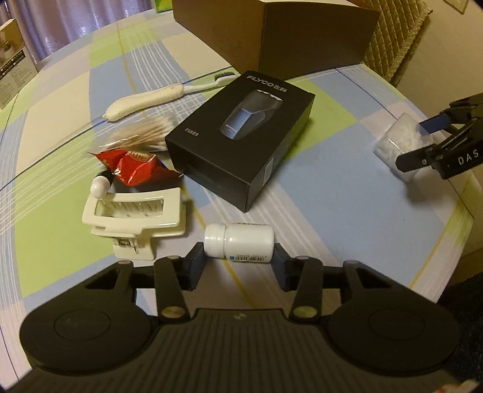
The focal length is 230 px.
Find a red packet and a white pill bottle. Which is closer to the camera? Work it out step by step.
Red packet: at (135, 168), depth ≈ 16.3 cm
White pill bottle: at (237, 242), depth ≈ 14.2 cm
Compare the depths: 14.2 < 16.3
Answer: white pill bottle
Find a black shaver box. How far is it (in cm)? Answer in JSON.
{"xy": [230, 145], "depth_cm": 16.4}
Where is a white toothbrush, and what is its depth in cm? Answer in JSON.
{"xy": [129, 104], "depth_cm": 23.8}
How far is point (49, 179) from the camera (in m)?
0.198
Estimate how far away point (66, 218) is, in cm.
17.8
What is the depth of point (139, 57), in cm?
31.0
